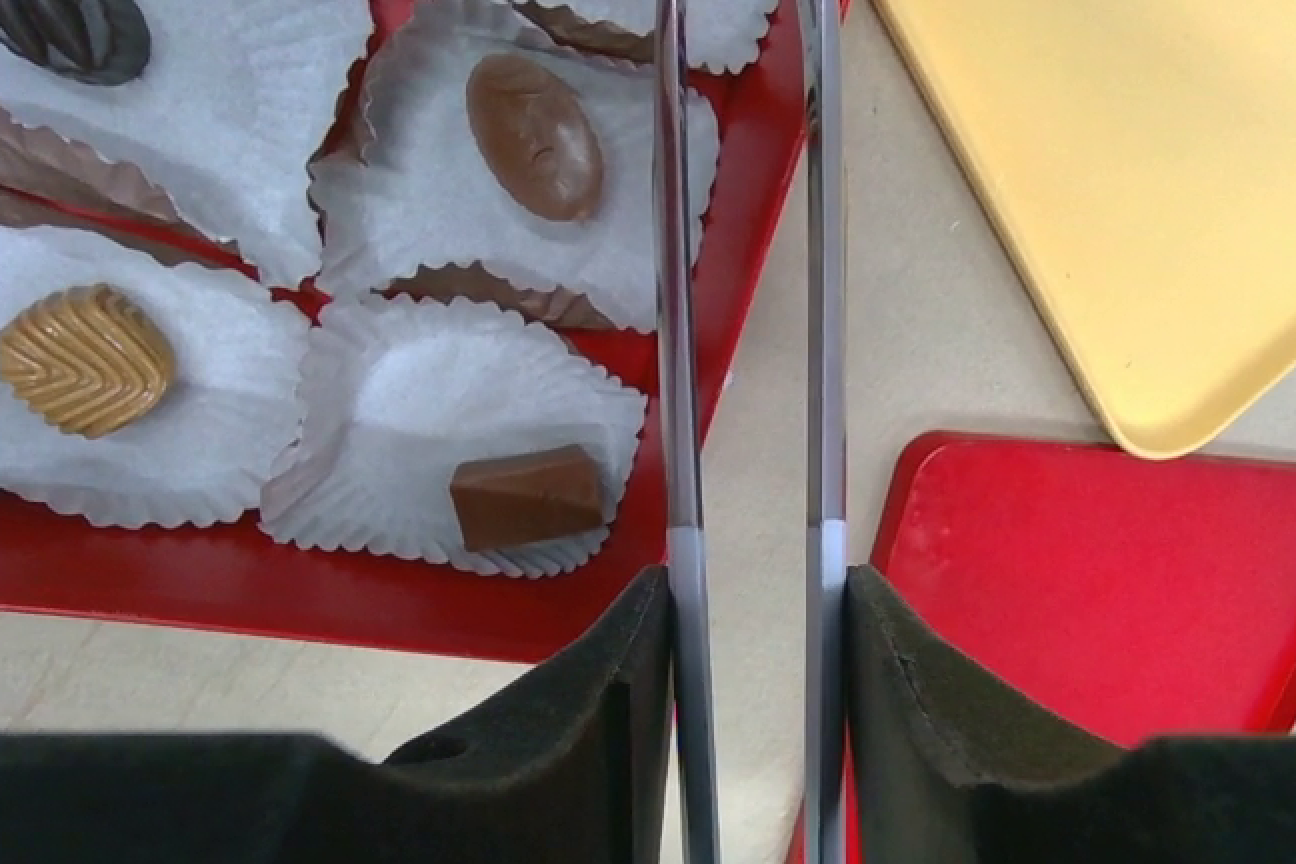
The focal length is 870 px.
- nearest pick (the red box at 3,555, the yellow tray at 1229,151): the red box
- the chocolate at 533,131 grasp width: 2.4 cm
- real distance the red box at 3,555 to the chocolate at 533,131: 13.7 cm
